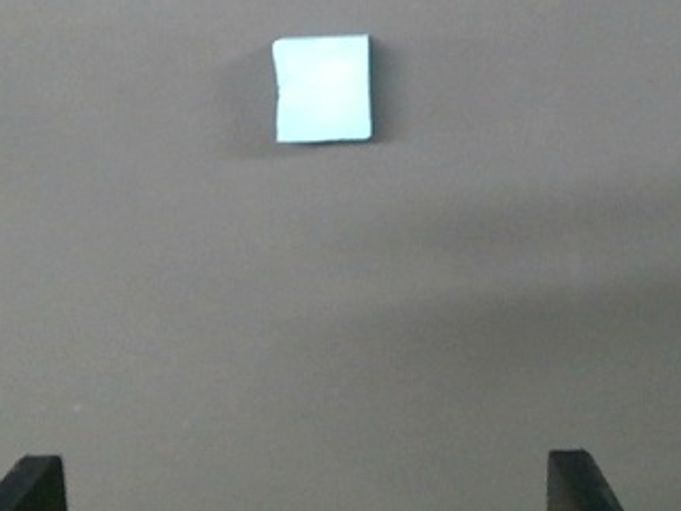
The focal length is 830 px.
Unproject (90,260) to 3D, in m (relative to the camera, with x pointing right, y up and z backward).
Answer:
(-0.180, -0.003, -0.601)

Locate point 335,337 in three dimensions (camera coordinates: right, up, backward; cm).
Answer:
(-0.4, -5.9, -61.3)

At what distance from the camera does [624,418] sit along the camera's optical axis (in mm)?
625

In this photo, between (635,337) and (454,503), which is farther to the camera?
(454,503)

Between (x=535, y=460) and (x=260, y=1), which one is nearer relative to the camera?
(x=260, y=1)

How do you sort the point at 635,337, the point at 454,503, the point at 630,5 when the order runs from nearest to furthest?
the point at 630,5 < the point at 635,337 < the point at 454,503

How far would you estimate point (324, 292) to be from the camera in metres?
0.603

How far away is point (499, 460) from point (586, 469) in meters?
0.517

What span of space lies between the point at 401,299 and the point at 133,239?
7.78 inches

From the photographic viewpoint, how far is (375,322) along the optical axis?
1.997 feet

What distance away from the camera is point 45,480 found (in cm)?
14.6

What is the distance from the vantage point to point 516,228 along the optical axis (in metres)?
0.586

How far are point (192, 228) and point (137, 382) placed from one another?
12.7cm

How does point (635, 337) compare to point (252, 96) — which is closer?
point (252, 96)

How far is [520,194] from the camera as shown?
579mm

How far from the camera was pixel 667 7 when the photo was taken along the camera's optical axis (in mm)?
539

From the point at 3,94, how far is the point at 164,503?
1.082 ft

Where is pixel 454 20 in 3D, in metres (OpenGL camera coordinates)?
(0.077, 0.159, -0.546)

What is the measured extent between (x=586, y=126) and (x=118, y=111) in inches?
12.80

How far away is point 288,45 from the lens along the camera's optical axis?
1.655 feet

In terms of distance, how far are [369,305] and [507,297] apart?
10.1 cm

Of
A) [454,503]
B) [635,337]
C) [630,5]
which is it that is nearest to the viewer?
[630,5]

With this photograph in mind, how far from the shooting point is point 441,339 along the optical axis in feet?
2.005
